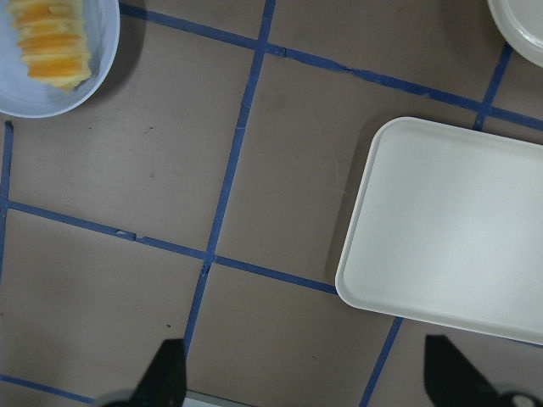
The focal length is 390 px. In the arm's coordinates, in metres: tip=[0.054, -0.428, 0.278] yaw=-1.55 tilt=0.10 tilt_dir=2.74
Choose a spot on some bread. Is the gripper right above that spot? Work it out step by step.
Bread: pixel (53, 42)
Going straight down, the gripper lands at: (295, 202)
Gap right in the picture ≈ -0.221 m
Gap up in the picture ≈ 0.166 m
Picture right, in the arm's axes = (cos(yaw), sin(yaw)) = (cos(-1.55), sin(-1.55)) = (0.021, -1.000)
Picture up, in the arm's axes = (-sin(yaw), cos(yaw)) = (1.000, 0.021)
Move = gap right × picture right + gap up × picture up = -0.221 × (0.021, -1.000) + 0.166 × (1.000, 0.021) = (0.161, 0.224) m
Goal = tip + move = (0.054, -0.428) + (0.161, 0.224) = (0.215, -0.204) m
Distance to move = √(0.161² + 0.224²) = 0.276 m
Lined up (within 0.02 m)? 0.276 ≥ 0.02, so no
